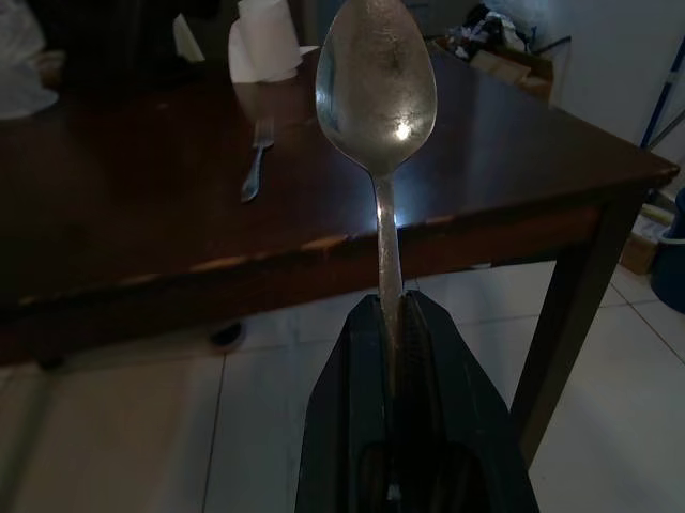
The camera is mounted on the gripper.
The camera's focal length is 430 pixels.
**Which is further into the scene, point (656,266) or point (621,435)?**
point (656,266)

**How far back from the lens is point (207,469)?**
847 mm

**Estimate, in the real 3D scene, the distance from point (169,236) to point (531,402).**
512 mm

